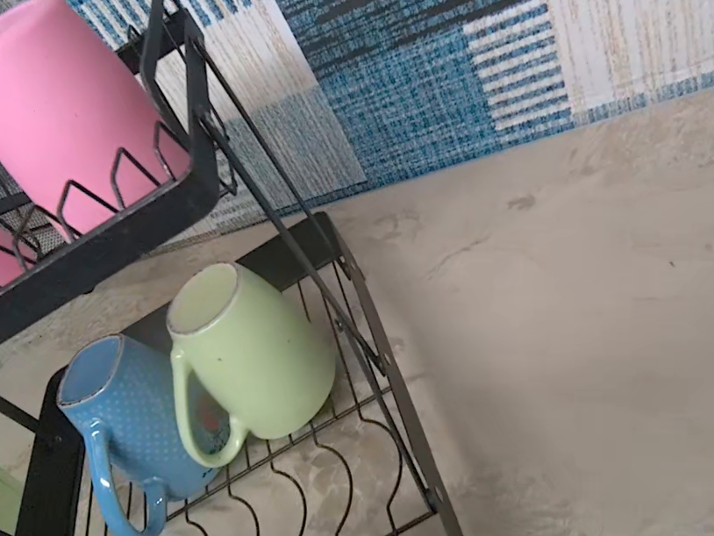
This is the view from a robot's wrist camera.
Which way, left or right, should the pale-green mug at (x=246, y=339) be dragged across the image to reach the blue mug at (x=117, y=383)? left
To move the dish rack at (x=328, y=500) onto the spot where the pale-green mug at (x=246, y=339) is, which way and how far in camera left/right, up/down and forward/back? 5.0 centimetres left; 10.1 centimetres up; 1.9 centimetres back
Does the width of the pale-green mug at (x=246, y=339) fall short of 20 centimetres? (yes/no) yes
Considering only the vertical axis of the image, is the blue mug at (x=117, y=383) down or up from the dish rack at (x=328, y=500)? up
